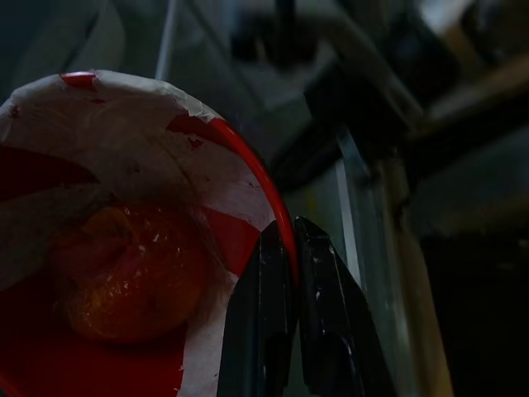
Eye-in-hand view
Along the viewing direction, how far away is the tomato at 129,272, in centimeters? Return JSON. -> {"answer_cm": 13.0}
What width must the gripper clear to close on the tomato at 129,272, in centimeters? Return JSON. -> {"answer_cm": 6.6}
